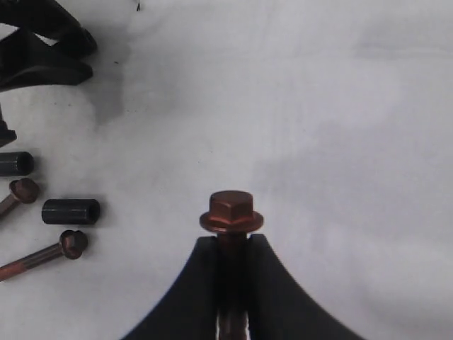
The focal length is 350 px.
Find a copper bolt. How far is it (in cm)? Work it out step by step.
Location: (24, 189)
Edges: (10, 183), (20, 203)
Size in the image = √((20 - 10)² + (203 - 183)²) = 22 px
Physical size ≈ 1.6 cm
Distance = focal length · physical size / size in the image = 350 · 1.6 / 22 = 25.5 cm
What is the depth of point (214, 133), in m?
0.244
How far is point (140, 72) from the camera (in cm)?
25.9
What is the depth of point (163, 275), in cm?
23.7
